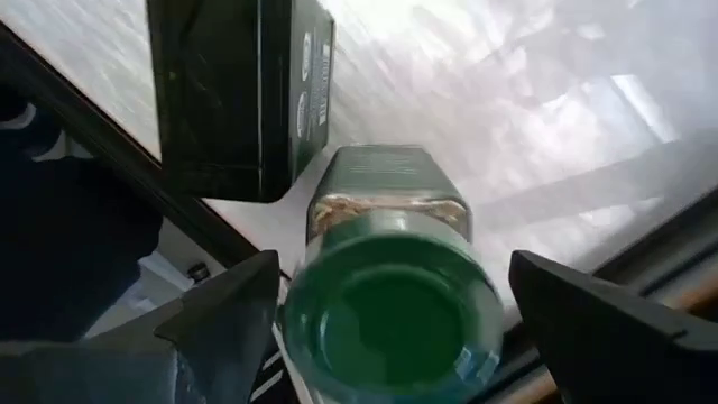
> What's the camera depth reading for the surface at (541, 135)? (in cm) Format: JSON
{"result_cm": 15.9}
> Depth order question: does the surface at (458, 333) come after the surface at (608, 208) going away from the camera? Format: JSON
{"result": false}
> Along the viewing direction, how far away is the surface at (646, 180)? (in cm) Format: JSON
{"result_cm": 16.3}
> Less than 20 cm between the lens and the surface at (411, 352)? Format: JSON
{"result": true}
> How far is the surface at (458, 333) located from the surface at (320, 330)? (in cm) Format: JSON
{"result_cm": 2.9}
